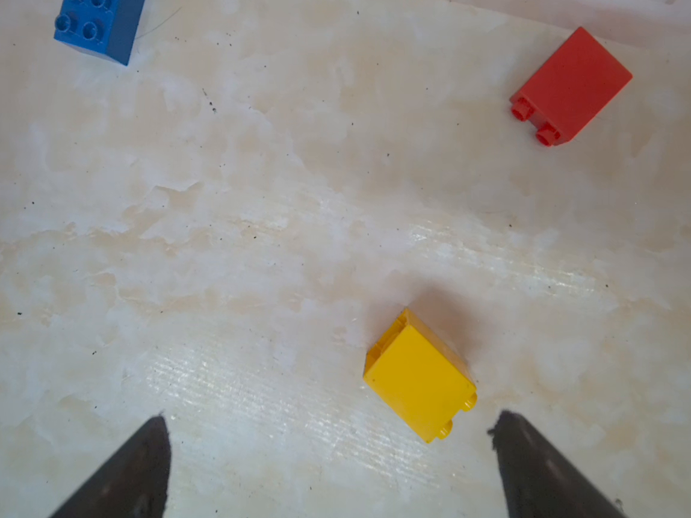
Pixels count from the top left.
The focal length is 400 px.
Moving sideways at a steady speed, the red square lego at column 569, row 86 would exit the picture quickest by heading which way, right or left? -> Right
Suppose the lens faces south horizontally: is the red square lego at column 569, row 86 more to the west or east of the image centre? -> West
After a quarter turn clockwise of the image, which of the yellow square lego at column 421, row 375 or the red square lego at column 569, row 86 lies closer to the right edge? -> The red square lego
